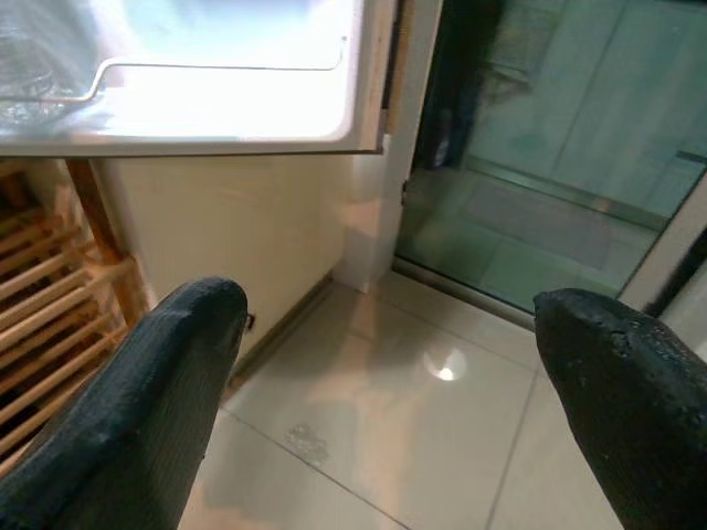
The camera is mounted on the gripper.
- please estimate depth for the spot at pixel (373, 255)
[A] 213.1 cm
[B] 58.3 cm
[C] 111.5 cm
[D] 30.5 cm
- [C] 111.5 cm
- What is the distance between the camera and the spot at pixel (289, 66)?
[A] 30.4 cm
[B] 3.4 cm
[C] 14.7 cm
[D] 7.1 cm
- [A] 30.4 cm
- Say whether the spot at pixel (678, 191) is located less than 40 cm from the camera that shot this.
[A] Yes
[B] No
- [B] No
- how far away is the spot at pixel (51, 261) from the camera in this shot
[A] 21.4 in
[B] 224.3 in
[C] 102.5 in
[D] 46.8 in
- [A] 21.4 in
